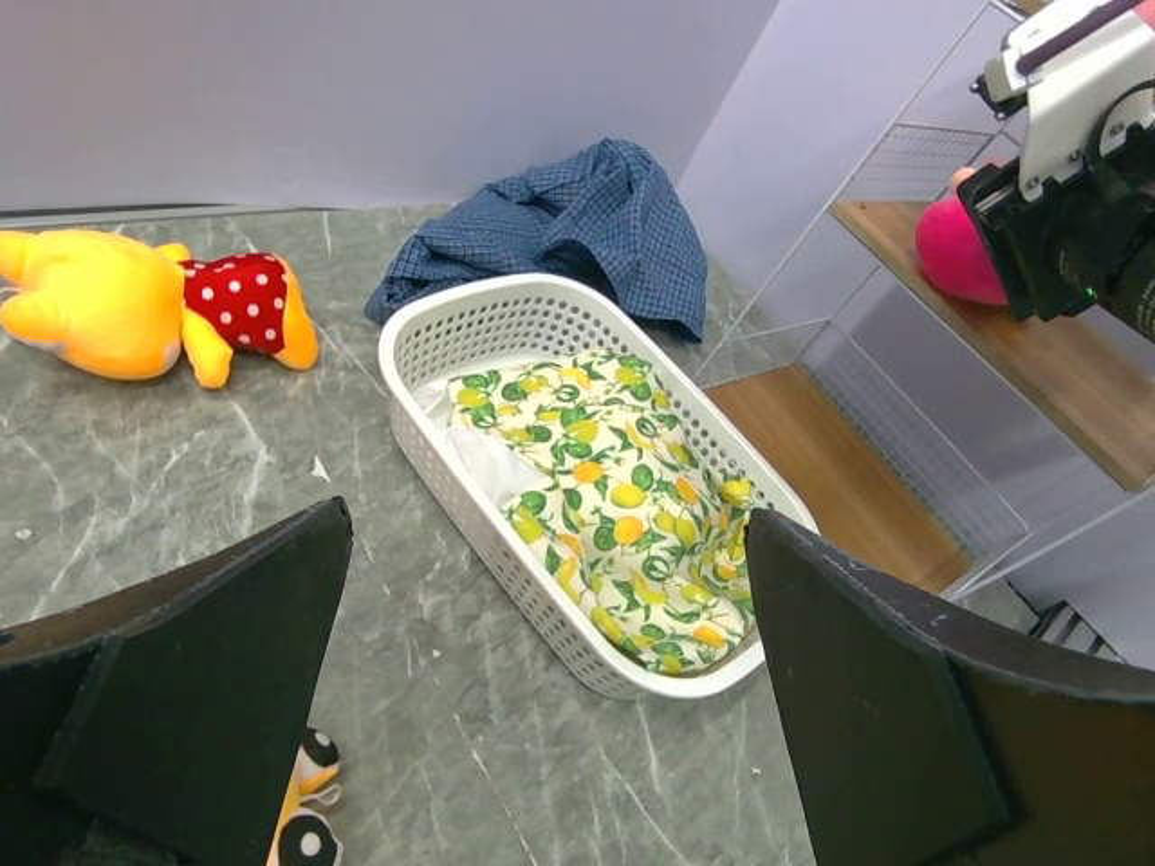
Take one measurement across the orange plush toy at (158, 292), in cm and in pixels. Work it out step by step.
True span ≈ 9.4 cm
Endpoints: (148, 377), (165, 246)
Span in pixels = √((165 − 148)² + (377 − 246)²) = 132 px
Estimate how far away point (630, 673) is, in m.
0.412
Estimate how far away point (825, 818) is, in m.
0.102
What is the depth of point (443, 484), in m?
0.492
